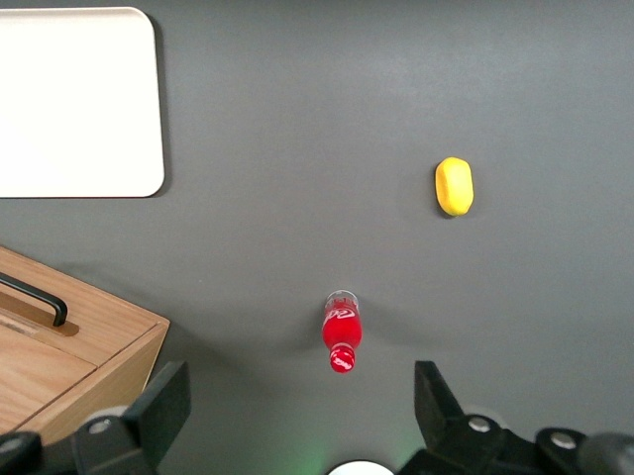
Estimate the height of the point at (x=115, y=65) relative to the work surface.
approx. 0.0 cm
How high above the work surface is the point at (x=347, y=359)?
approx. 18.3 cm
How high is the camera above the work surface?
approx. 58.1 cm
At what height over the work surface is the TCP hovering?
approx. 43.6 cm
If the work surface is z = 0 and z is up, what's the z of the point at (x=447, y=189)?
approx. 2.9 cm
